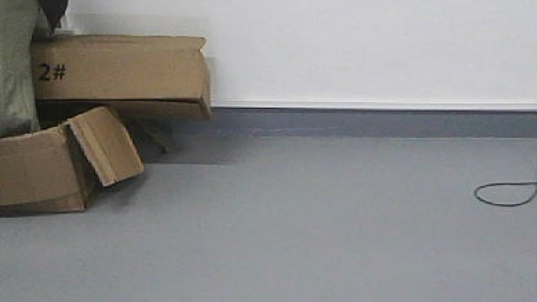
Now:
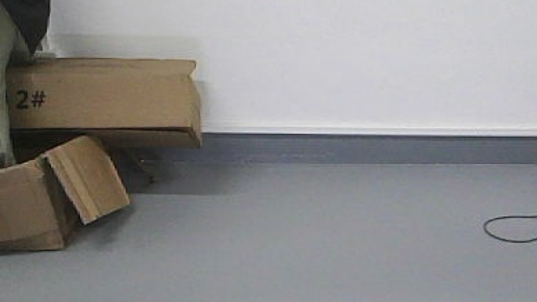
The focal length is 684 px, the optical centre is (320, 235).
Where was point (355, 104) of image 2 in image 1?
[355, 79]
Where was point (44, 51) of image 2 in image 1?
[64, 29]
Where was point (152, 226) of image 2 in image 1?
[165, 192]
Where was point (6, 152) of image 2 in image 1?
[32, 118]
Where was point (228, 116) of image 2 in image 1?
[235, 91]
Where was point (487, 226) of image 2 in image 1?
[478, 192]
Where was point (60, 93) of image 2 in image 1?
[79, 66]
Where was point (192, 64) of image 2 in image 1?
[202, 40]
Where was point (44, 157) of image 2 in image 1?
[67, 124]
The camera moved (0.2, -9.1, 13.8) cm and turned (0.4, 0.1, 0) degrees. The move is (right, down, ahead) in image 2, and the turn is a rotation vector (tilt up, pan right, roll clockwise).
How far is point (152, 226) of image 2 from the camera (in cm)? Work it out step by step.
In image 1: (165, 192)
Lens distortion: small
Without the rotation = (165, 192) rotated by (-0.4, -0.1, 0) degrees = (164, 197)
Shift in y = 197 − 226 = -29 px
Pixels from centre = 197 − 235 = -38 px
Depth = (focal length × move down − pixels from centre × move ahead) ÷ shift = (684 × (-9.1) − (-38) × 13.8) ÷ (-29) = (-6224.4 − (-524.4)) ÷ (-29) = -5700 ÷ (-29) = 196.6 cm
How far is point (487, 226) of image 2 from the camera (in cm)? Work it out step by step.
In image 1: (478, 192)
Lens distortion: small
Without the rotation = (478, 192) rotated by (-0.4, -0.1, 0) degrees = (477, 197)
Shift in y = 197 − 226 = -29 px
Pixels from centre = 197 − 235 = -38 px
Depth = (focal length × move down − pixels from centre × move ahead) ÷ shift = (684 × (-9.1) − (-38) × 13.8) ÷ (-29) = (-6224.4 − (-524.4)) ÷ (-29) = -5700 ÷ (-29) = 196.6 cm
